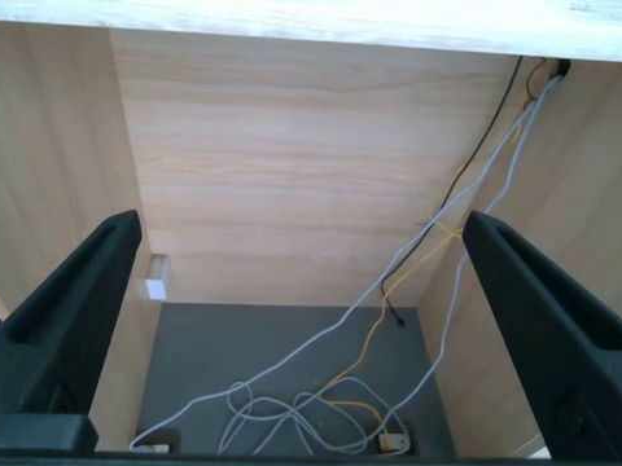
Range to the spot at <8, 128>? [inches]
Somewhere near 15.2 inches.
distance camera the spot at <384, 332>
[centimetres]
Maybe 114.1 centimetres.
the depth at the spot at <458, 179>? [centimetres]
89.5 centimetres from the camera.
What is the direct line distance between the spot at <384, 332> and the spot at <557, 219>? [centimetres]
It comes to 55.0 centimetres.
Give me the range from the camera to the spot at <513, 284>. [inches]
Maybe 4.4 inches.
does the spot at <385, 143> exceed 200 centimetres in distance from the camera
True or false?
false
